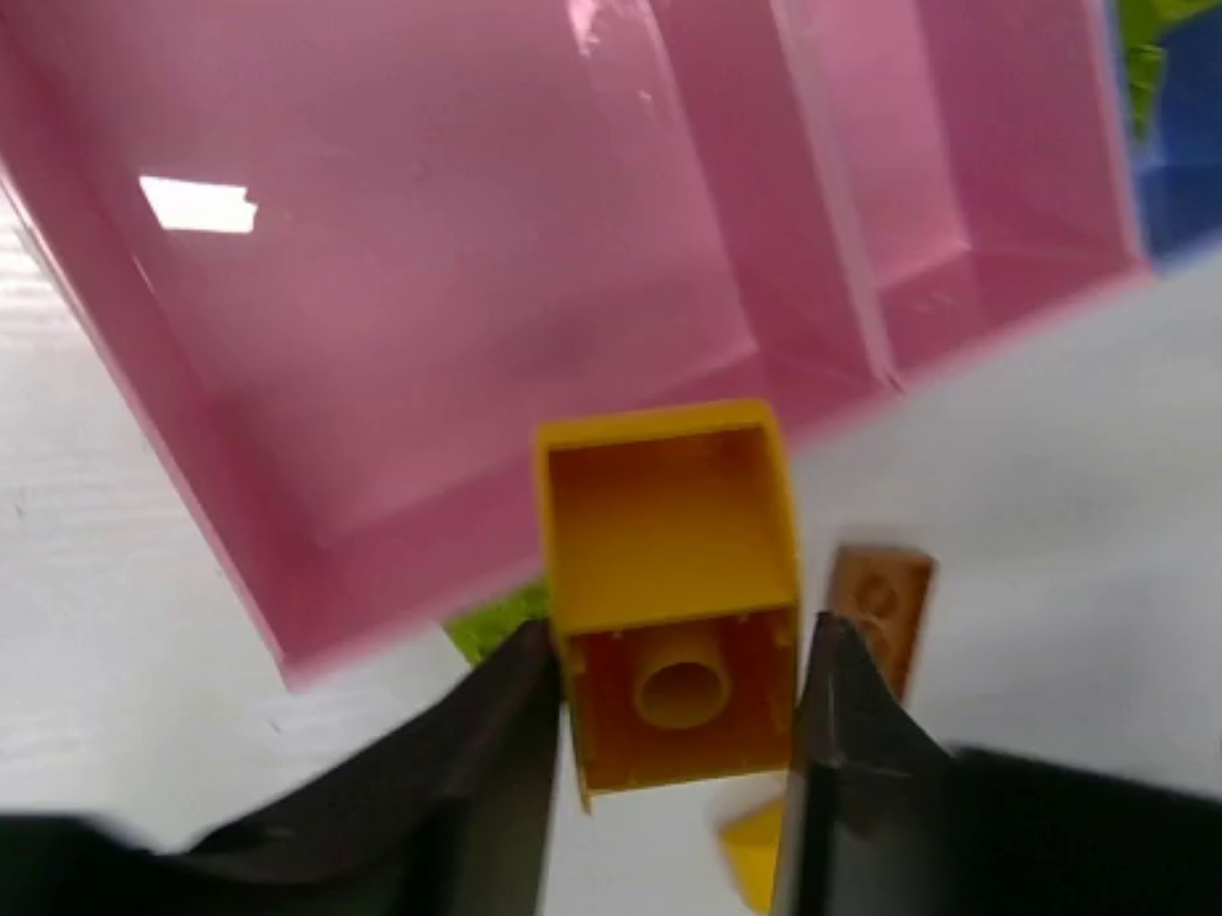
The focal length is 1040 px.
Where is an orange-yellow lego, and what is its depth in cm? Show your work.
Pixel: (669, 505)
Endpoints: (655, 412), (695, 777)
Apparent size = sqrt((695 - 655)^2 + (777 - 412)^2) = 367 px
True size: about 5.2 cm
Depth = focal length * true size / apparent size = 1040 * 5.2 / 367 = 14.7 cm
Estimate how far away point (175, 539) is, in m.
0.27
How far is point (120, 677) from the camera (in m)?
0.27
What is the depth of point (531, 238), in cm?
27.1
